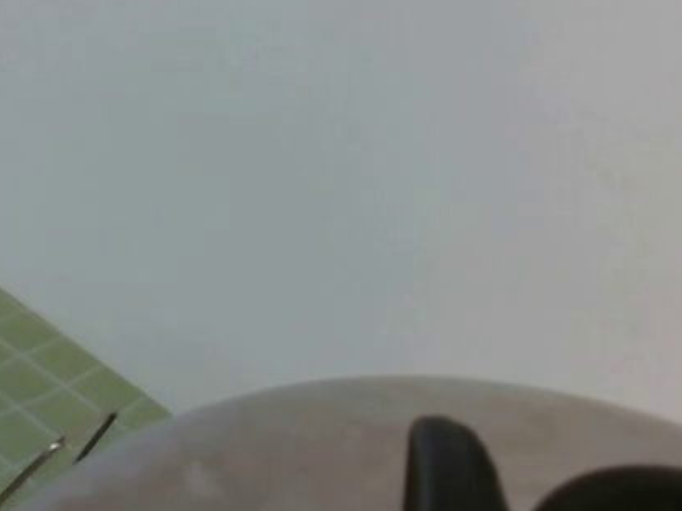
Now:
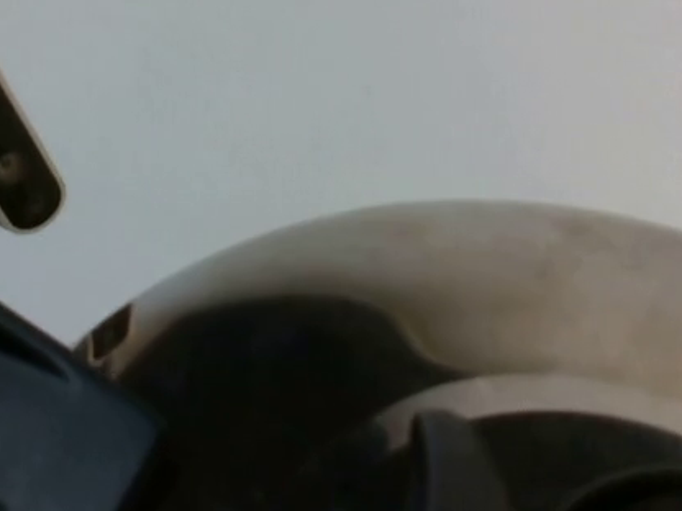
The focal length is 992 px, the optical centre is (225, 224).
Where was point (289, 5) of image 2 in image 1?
out of view
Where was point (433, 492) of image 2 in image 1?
on the gripper
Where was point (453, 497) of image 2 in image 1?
on the gripper
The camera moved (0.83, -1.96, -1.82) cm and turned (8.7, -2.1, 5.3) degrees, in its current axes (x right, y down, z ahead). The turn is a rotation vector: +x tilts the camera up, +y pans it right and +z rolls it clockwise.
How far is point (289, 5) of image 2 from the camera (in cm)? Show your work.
Same point in image 1: out of view, so can't triangulate
Depth by eye ≈ 48.8 cm
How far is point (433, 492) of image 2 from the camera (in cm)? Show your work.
Same point in image 1: it moves with the camera, so can't triangulate
Depth by eye ≈ 9.7 cm
